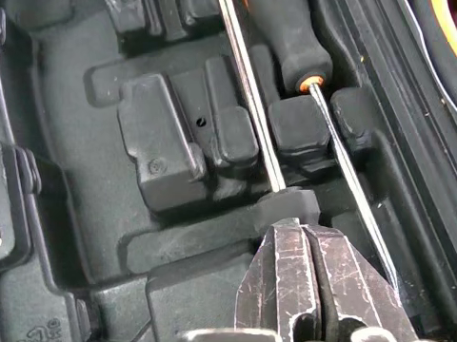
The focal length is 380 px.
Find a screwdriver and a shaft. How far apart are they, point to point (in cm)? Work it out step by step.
Screwdriver: at (283, 19), depth ~ 13.6 cm
Shaft: at (344, 161), depth ~ 12.8 cm
Difference across the image ~ 5.7 cm
Depth difference = 13.6 - 12.8 = 0.8 cm
Distance = sqrt(difference across the image**2 + depth difference**2) = sqrt(5.7**2 + 0.8**2) = 5.8 cm
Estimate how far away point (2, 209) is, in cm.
11.4
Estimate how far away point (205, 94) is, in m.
0.141
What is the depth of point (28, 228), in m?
0.117
